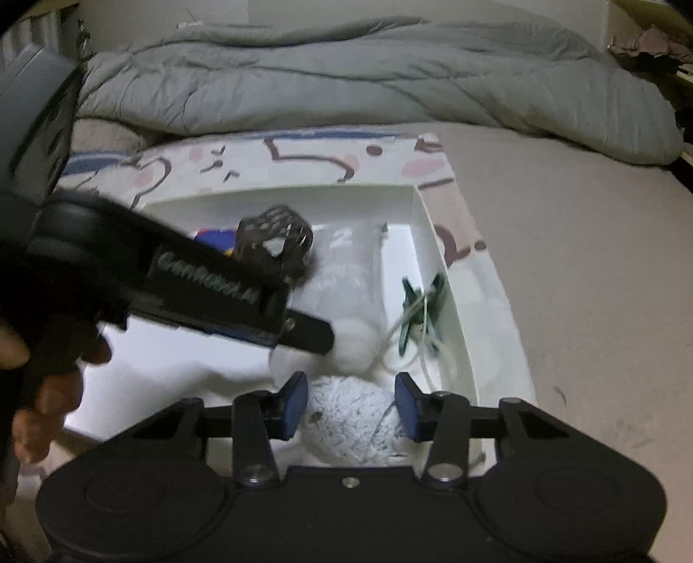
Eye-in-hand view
Depth reading at the grey duvet at (368, 82)? A rough figure will do.
58 centimetres
Depth reading at pixel (458, 197)? A rough figure will do.
34 centimetres
Depth reading at the speckled yarn ball at (351, 416)? A rough figure will do.
12 centimetres
Depth reading at the tray at (429, 230)? A rough figure will do.
27 centimetres
